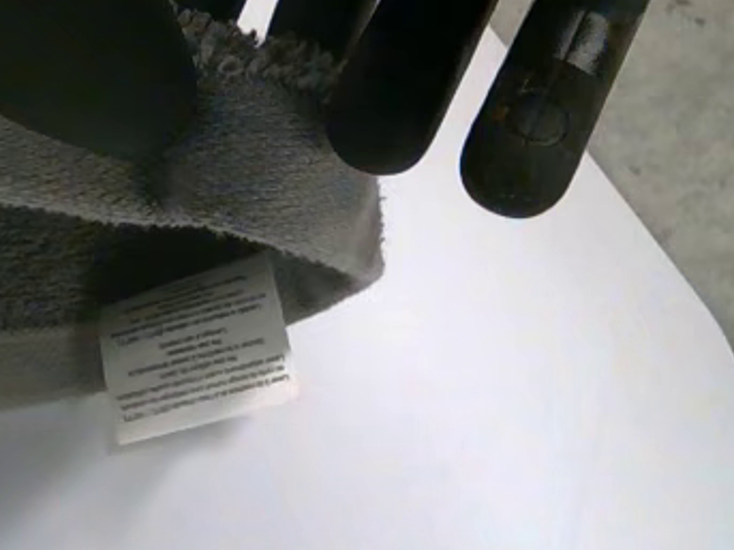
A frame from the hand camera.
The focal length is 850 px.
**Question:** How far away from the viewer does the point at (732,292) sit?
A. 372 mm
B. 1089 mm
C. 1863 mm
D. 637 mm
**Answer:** D. 637 mm

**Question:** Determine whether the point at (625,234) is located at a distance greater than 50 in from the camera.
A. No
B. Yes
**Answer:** A. No

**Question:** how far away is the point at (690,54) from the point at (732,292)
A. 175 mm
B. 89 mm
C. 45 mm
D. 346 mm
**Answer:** A. 175 mm

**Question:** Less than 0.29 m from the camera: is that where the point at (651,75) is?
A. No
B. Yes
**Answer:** A. No

